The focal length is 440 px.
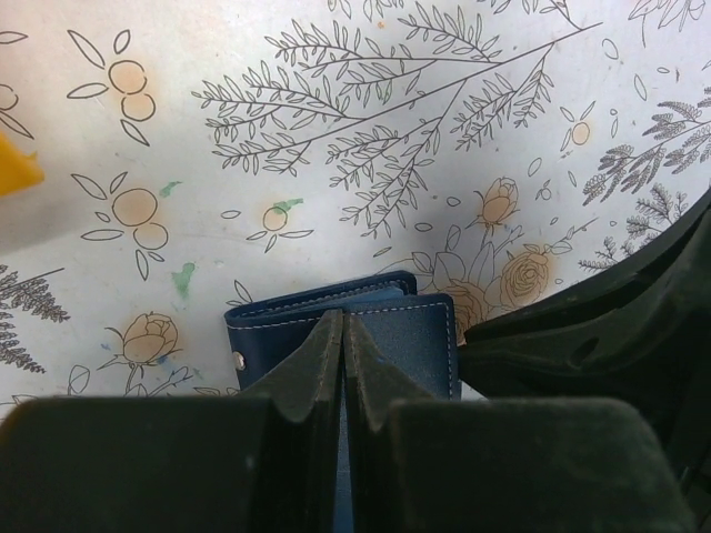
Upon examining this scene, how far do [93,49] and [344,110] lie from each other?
2.91 inches

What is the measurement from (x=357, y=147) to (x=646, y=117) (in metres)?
0.137

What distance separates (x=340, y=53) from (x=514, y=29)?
2.67 inches

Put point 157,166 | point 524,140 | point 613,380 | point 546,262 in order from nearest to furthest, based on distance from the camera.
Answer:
point 613,380, point 157,166, point 524,140, point 546,262

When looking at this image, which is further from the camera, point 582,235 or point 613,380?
point 582,235

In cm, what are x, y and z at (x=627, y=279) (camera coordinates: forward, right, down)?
(11.4, 7.4, 0.2)

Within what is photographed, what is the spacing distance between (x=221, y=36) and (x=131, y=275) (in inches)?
3.06

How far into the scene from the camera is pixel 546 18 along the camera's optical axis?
159 millimetres

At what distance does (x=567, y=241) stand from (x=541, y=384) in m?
0.090

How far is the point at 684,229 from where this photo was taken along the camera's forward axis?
0.101m

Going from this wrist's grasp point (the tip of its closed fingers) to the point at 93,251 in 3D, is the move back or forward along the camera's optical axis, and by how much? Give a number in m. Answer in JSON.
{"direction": "back", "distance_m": 0.018}

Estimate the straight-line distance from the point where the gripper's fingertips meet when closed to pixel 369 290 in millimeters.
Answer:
20

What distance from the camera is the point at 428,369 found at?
16.0 cm

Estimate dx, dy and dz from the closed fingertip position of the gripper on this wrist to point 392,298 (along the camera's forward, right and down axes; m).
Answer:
(0.007, 0.018, -0.008)

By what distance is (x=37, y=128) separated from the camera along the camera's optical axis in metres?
0.117

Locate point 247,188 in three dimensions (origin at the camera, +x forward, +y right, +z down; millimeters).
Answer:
(141, -32, -27)

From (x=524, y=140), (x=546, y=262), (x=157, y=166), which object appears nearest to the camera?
(x=157, y=166)

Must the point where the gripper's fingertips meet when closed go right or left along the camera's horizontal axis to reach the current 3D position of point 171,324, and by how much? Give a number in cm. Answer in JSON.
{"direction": "left", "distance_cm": 5.7}

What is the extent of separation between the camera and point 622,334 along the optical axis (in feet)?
0.315

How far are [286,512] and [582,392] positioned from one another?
3.88 inches

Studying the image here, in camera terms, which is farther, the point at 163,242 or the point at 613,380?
the point at 163,242

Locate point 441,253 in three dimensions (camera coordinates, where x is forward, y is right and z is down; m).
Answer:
(0.174, 0.038, -0.007)

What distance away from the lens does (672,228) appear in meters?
0.112

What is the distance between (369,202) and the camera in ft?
0.515

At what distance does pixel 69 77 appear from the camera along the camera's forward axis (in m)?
0.117

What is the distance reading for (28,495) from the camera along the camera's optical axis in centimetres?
2.9
